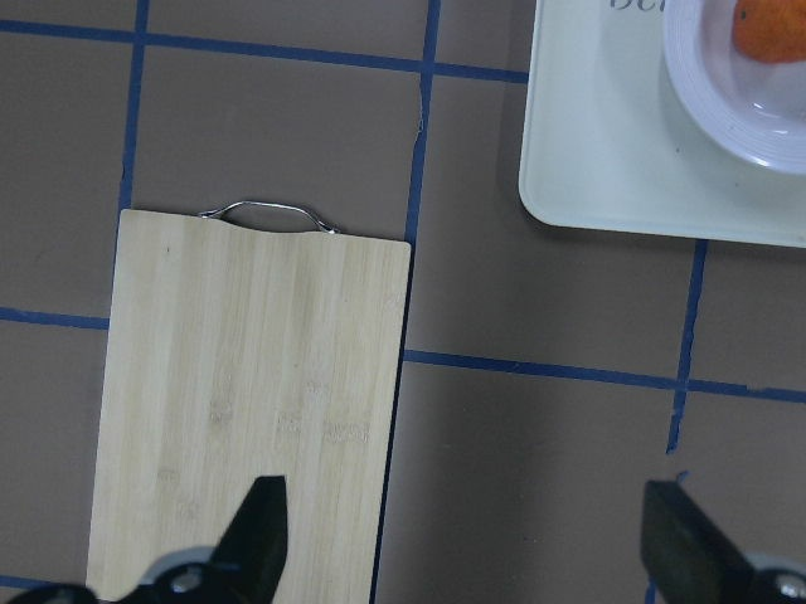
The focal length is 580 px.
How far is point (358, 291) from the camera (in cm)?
47.6
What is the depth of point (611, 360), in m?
0.48
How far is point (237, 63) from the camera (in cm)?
48.1
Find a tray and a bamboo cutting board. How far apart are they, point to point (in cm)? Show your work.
Tray: pixel (617, 157), depth ≈ 47.6 cm
Bamboo cutting board: pixel (253, 352), depth ≈ 47.7 cm
Difference across the image ≈ 33.7 cm
Depth difference = 47.7 − 47.6 = 0.1 cm
Distance = √(difference across the image² + depth difference²) = √(33.7² + 0.1²) = 33.7 cm
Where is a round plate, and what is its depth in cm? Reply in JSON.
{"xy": [746, 101], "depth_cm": 47.3}
